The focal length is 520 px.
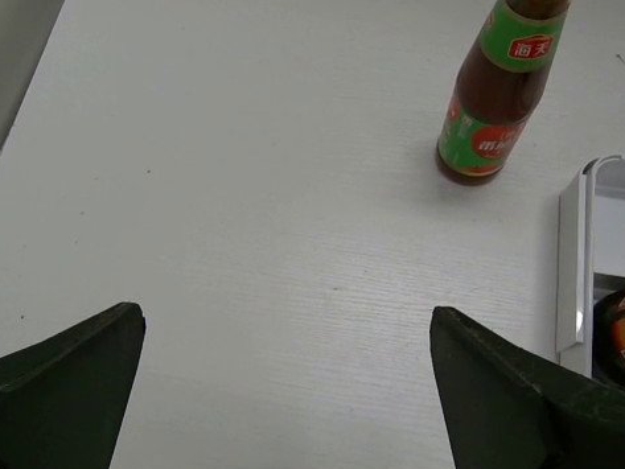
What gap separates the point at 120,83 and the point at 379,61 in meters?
0.228

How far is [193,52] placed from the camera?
469 mm

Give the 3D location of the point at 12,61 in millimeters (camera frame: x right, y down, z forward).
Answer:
(-286, -165, 492)

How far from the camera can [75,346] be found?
0.356ft

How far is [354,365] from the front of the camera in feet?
1.172

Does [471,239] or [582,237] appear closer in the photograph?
[582,237]

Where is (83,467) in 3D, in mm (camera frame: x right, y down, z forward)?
(-51, 52, 111)

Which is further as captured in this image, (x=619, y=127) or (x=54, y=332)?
(x=619, y=127)

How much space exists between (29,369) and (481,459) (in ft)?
0.296

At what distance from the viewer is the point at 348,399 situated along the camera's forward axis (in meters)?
0.349

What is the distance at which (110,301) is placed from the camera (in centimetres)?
38.6

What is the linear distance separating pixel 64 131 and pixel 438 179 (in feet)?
1.045

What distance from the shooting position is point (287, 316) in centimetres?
37.3

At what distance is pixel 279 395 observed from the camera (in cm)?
35.3

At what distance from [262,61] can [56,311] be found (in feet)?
0.881

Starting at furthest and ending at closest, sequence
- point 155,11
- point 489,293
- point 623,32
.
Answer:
point 155,11 → point 623,32 → point 489,293

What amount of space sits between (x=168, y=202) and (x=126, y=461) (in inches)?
7.64

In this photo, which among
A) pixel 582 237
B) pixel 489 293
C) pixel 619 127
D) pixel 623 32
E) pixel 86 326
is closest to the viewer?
pixel 86 326

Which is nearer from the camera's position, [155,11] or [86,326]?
[86,326]

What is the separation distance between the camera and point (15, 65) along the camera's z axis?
1.621 ft

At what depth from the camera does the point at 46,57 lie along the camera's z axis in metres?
0.479

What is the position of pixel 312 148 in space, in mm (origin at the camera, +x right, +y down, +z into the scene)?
(0, -69, 425)

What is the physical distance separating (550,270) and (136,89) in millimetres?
370
